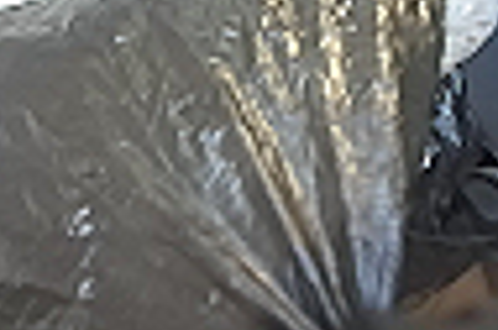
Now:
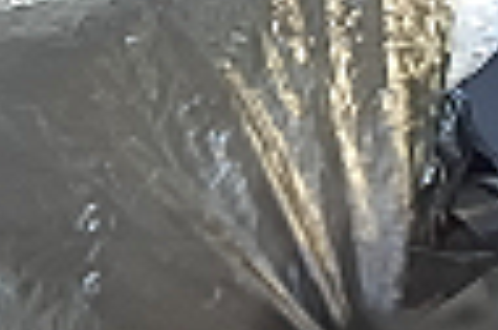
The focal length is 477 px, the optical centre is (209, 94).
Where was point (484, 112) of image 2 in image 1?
[485, 105]
